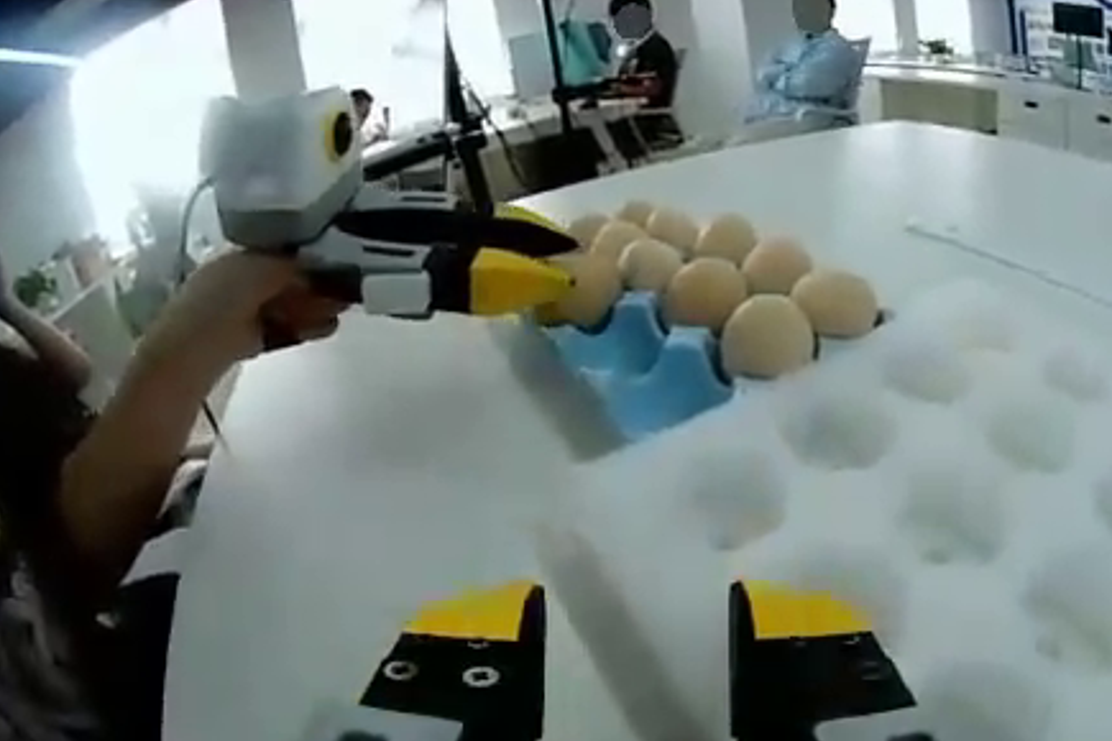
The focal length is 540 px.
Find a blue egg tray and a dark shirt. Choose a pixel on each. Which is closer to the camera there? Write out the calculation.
Blue egg tray: at (658, 376), depth: about 23.8 cm
Dark shirt: at (653, 60), depth: about 243.6 cm
Compare the depths: 23.8 < 243.6
Closer to the camera: blue egg tray
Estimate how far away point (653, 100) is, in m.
2.392
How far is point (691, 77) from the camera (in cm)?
448.4
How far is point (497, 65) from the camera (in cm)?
414.0
